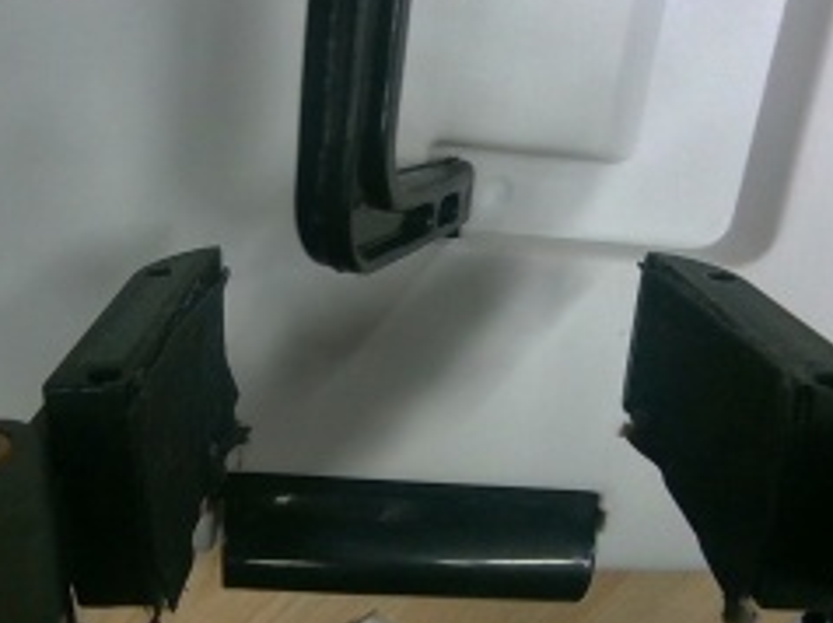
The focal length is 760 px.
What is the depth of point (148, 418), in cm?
7.1
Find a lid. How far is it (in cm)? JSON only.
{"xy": [106, 127], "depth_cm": 11.6}
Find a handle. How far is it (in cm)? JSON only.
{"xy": [362, 89], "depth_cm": 7.7}
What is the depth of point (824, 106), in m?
0.12
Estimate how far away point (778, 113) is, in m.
0.12
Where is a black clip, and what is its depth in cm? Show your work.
Position in the image: (411, 537)
Opposite edges: (220, 529), (594, 548)
Apparent size = √((594 - 220)² + (548 - 529)²) = 374 px
Real size ≈ 6.8 cm
Distance from the camera = focal length · real size / apparent size = 760 · 6.8 / 374 = 13.8 cm
